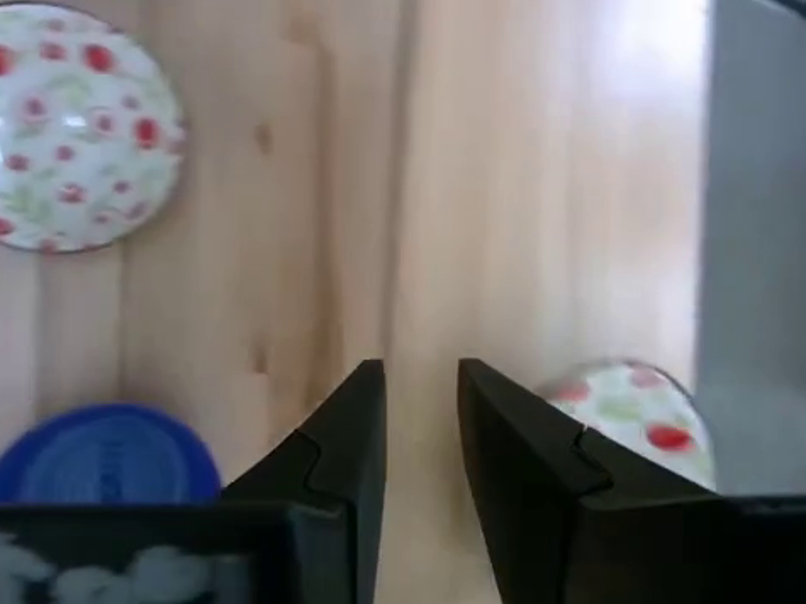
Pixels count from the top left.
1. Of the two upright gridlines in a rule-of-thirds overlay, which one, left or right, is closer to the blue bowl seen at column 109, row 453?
left
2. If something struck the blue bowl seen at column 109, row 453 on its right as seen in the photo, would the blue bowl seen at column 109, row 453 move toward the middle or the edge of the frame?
the edge
